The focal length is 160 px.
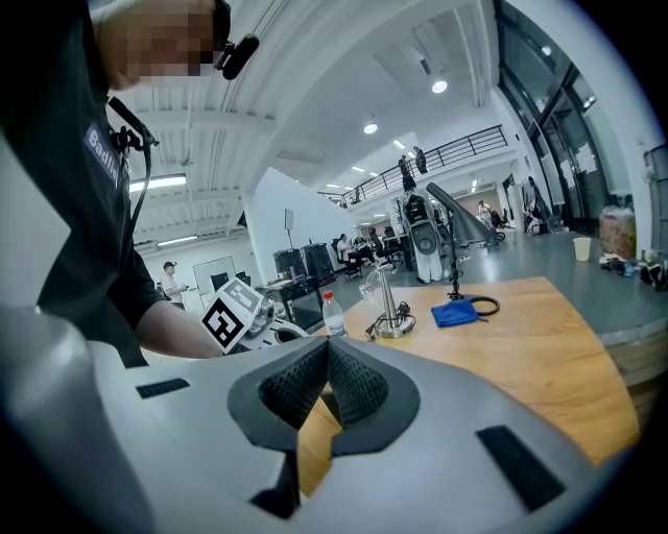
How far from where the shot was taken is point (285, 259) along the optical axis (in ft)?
10.558

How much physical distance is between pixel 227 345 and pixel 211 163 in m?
2.931

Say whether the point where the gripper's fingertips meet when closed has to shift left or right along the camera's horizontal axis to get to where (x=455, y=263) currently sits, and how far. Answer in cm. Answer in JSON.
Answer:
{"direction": "right", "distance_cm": 51.7}

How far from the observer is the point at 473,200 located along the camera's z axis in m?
4.072

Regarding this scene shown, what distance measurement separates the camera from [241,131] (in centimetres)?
153.6

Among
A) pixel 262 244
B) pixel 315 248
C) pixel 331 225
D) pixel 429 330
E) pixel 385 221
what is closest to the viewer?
pixel 429 330

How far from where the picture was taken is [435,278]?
203.0cm

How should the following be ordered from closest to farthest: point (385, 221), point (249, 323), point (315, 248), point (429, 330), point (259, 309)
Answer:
point (249, 323) < point (259, 309) < point (429, 330) < point (315, 248) < point (385, 221)

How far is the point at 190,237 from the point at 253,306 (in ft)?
16.251

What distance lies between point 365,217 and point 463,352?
5.218 metres

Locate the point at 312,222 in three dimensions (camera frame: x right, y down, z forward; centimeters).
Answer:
(-52.3, -104.8, 398.3)

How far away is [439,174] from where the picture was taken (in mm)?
4198

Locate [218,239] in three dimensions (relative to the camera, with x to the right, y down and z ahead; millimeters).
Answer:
(-3216, -672, 3860)

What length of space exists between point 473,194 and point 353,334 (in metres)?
6.252

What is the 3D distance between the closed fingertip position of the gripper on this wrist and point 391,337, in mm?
510

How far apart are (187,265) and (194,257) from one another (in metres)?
0.296

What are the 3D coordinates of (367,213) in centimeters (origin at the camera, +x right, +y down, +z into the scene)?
(119.1, -169.9, 516.0)

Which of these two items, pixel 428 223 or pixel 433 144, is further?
pixel 433 144

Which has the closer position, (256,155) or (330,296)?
(330,296)

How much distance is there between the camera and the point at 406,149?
4.660 meters

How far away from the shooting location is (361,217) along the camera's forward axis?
516.2 cm

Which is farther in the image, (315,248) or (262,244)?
(315,248)

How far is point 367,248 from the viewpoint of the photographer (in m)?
4.002

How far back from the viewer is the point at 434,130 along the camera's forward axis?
147.68 inches

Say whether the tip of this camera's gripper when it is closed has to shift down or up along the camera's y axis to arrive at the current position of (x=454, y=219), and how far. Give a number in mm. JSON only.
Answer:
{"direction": "up", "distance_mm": 218}

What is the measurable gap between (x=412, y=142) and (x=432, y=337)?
21.261 ft

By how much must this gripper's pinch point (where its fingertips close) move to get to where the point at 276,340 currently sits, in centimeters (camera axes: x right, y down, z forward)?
(-8.1, 6.7, 11.6)
